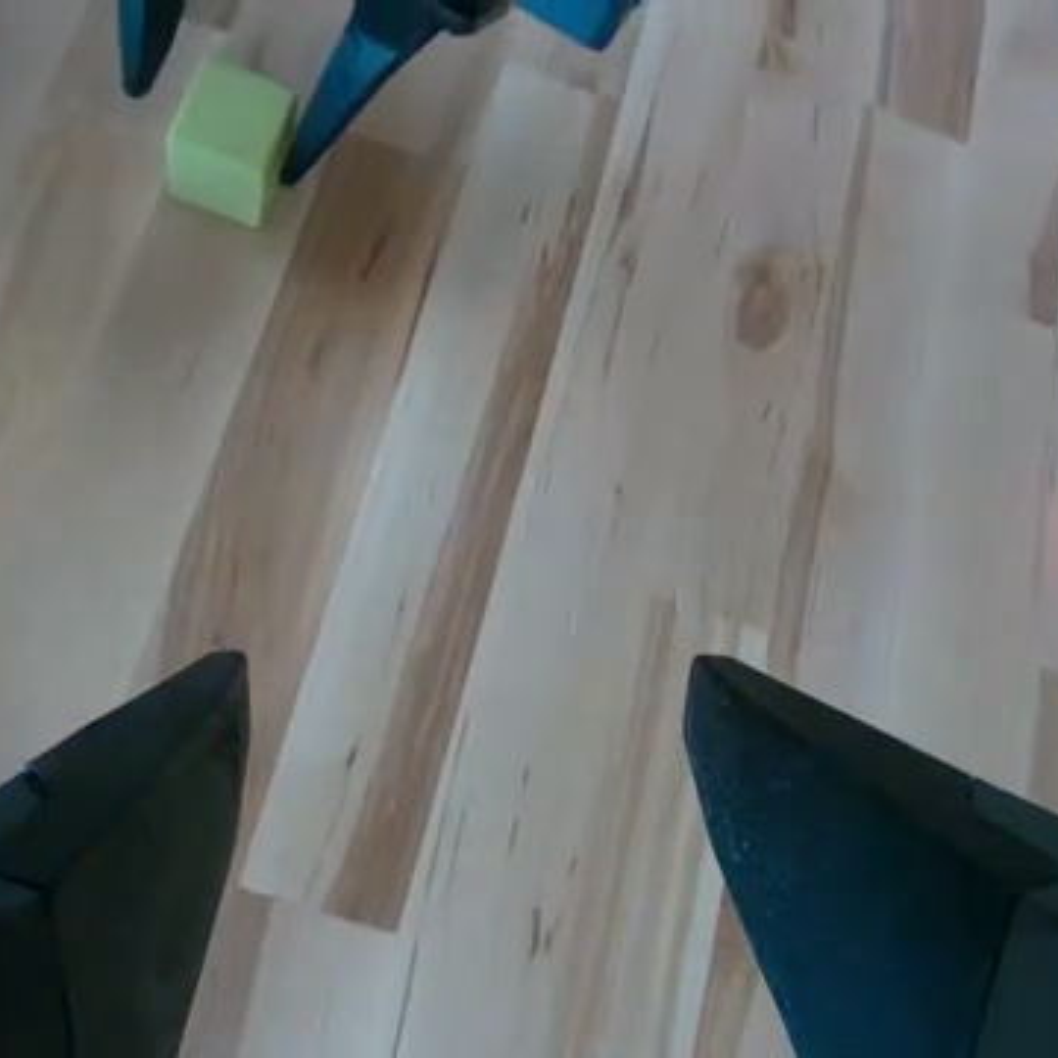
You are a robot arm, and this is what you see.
Operator: Can you confirm whether the green block @ (x=230, y=130) is narrower than 10 mm?
Robot: Nope
Operator: If the camera stays put, does the green block @ (x=230, y=130) need to go right or left to end up horizontally centred?
Robot: Right
